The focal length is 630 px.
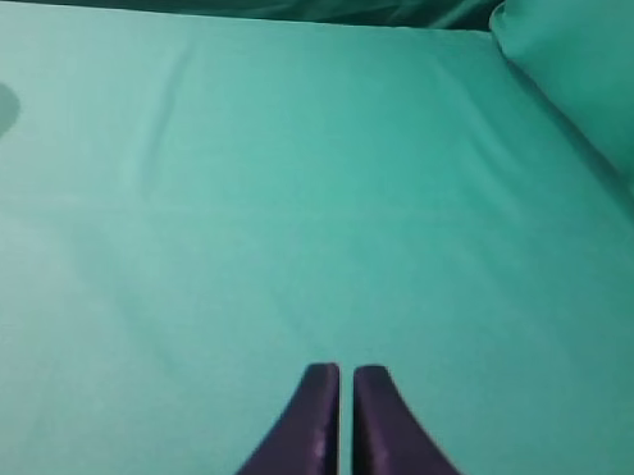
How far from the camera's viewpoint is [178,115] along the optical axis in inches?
19.26

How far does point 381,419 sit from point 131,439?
0.201m

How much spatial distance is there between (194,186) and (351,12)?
0.369 meters

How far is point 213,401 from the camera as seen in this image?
0.928 ft

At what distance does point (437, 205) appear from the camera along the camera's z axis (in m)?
0.407

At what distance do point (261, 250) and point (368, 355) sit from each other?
9.6 centimetres

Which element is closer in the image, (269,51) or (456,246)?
(456,246)

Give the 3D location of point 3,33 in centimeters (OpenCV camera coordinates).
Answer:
(-28.9, -18.8, 60.0)

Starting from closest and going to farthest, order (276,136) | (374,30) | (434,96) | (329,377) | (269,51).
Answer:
(329,377) < (276,136) < (434,96) < (269,51) < (374,30)

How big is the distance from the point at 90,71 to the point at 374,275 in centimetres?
33.7

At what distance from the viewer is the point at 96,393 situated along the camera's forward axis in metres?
0.284

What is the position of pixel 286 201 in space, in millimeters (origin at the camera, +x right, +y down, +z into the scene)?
(-20, -23, 405)

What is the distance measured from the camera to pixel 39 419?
0.273 metres

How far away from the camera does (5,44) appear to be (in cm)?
58.1

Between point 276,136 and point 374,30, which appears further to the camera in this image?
point 374,30

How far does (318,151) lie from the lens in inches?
17.97

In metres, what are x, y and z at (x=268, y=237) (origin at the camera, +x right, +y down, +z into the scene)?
(-0.029, 0.000, 0.375)

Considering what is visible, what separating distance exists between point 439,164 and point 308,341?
0.638ft

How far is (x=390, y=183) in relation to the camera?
1.395 ft

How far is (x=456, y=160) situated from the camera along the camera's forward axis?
1.485 ft

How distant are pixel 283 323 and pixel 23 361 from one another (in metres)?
0.120

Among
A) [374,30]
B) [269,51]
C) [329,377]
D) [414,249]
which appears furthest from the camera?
[374,30]
